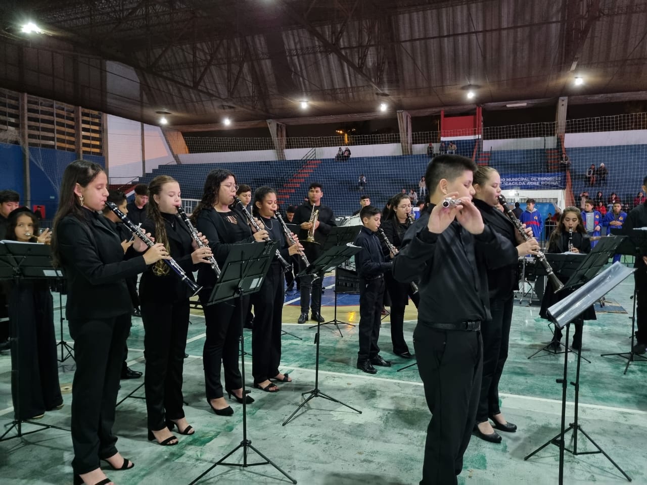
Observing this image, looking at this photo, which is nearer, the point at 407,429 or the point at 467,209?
the point at 467,209

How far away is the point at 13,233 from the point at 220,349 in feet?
7.25

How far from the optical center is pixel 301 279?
7363mm

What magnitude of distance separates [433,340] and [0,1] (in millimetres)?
14045

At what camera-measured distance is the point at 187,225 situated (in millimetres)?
3611

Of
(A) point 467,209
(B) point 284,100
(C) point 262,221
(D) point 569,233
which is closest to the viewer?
(A) point 467,209

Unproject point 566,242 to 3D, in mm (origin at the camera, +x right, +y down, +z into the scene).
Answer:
(3053, -3, 5965)

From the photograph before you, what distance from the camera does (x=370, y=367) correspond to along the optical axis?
5.03 metres

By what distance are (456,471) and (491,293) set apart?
125cm

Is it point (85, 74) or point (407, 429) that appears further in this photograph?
point (85, 74)

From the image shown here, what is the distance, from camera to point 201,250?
3402mm

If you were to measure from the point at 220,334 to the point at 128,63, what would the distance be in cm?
1690

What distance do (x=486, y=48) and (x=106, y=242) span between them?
55.6 ft

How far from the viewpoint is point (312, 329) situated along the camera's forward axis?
6777 mm

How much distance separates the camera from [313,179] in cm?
2219

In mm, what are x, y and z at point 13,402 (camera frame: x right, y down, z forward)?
(-2354, 1216, 3615)

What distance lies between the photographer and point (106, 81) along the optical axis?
1781cm

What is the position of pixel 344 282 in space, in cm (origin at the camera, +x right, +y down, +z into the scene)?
(29, 54, 643)

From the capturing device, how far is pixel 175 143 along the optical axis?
2541 centimetres

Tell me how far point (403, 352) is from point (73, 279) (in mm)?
3832

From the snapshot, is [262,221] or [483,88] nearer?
[262,221]

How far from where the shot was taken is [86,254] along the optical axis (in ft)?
8.93

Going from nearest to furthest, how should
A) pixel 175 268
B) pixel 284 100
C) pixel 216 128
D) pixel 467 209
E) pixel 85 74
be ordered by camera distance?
pixel 467 209
pixel 175 268
pixel 85 74
pixel 284 100
pixel 216 128
